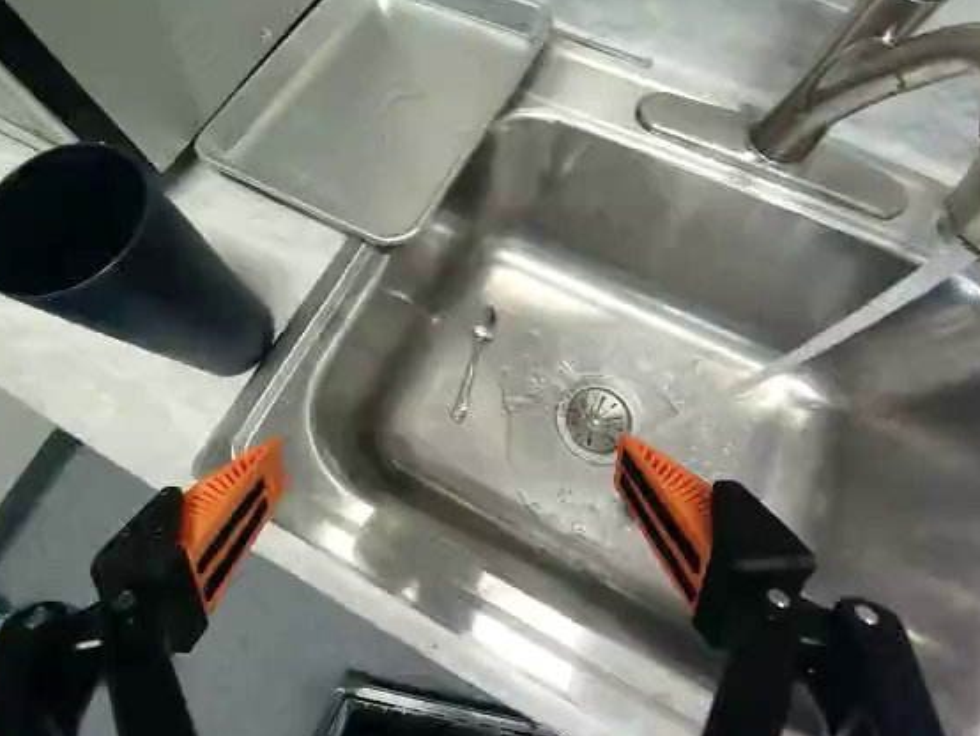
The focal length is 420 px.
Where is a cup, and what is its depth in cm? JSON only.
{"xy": [130, 262], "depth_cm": 19.2}
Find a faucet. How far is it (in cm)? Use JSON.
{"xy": [872, 68], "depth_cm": 27.2}
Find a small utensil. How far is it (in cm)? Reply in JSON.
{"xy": [474, 365], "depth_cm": 56.0}
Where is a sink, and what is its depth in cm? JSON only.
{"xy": [572, 299], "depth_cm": 57.3}
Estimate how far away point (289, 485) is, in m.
0.323
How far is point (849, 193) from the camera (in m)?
0.382
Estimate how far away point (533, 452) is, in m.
0.532
